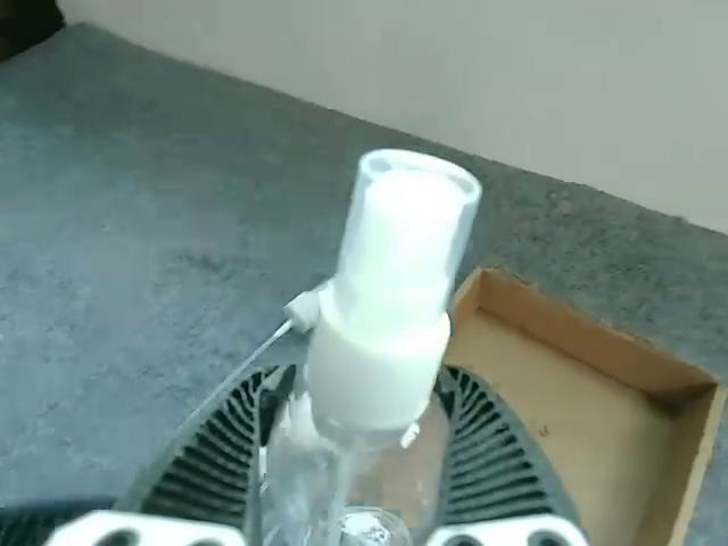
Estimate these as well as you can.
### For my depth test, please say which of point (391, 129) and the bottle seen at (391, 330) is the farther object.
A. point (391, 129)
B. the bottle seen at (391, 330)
A

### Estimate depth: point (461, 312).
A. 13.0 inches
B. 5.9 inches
A

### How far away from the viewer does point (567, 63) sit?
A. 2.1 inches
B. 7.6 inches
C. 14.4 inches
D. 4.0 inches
C

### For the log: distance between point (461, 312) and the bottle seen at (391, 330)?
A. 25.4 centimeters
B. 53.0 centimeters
A

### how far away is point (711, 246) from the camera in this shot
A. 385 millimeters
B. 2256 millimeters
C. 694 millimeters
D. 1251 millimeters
A

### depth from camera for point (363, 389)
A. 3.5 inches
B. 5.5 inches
A

